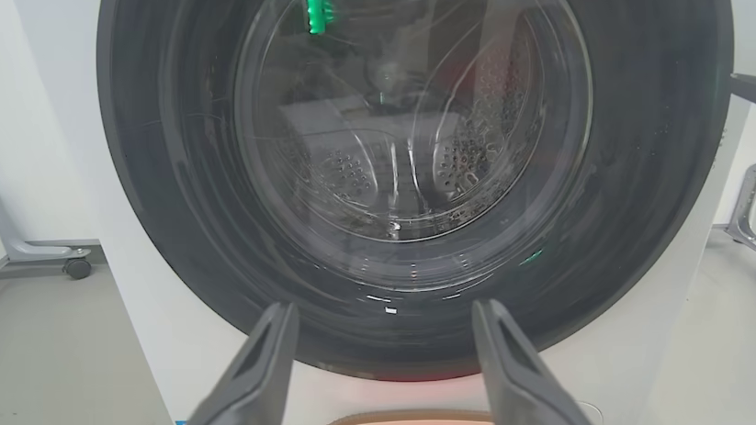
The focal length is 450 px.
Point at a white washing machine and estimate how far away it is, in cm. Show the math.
Position in the image: (408, 107)
Edge pixels: (90, 194), (717, 194)
Size in pixels = 717 - 90 = 627 px
Actual size ≈ 56.1 cm
Depth = focal length × actual size / size in pixels = 450 × 56.1 / 627 = 40.3 cm
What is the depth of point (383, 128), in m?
0.419
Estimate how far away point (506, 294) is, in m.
0.412
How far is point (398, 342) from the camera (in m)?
0.430
